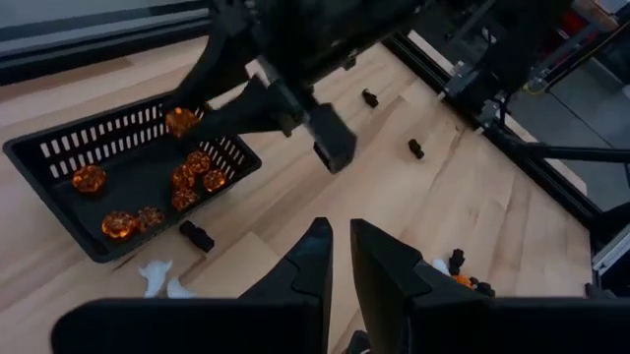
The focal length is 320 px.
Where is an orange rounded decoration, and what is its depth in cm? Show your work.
Location: (89, 177)
Edge pixels: (89, 165), (89, 192)
Size in the image = 192 − 165 = 27 px
Real size ≈ 2.3 cm
Depth = focal length × real size / size in the image = 320 × 2.3 / 27 = 27.3 cm
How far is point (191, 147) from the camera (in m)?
0.342
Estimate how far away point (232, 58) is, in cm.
22.9
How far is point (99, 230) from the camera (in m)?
0.262
